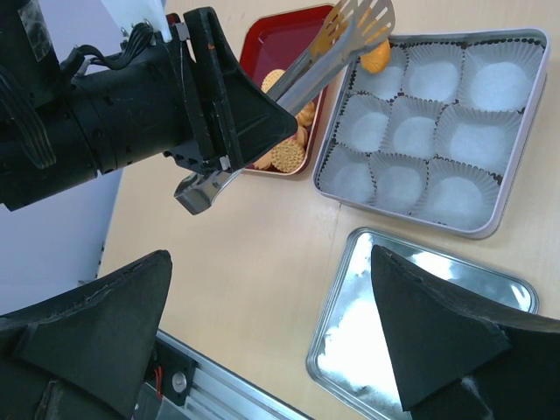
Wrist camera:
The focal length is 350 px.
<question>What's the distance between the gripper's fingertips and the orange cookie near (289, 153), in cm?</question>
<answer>approx 31.1 centimetres</answer>
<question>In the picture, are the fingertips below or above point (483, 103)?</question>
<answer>The fingertips appear below point (483, 103) in the picture.</answer>
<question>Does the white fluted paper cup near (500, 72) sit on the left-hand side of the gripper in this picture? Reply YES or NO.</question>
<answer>NO</answer>
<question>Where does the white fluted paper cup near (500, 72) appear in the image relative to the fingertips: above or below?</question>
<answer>The white fluted paper cup near (500, 72) appears above the fingertips in the image.</answer>
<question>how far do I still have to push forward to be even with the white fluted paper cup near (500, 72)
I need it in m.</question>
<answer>0.228 metres along the approach axis.</answer>
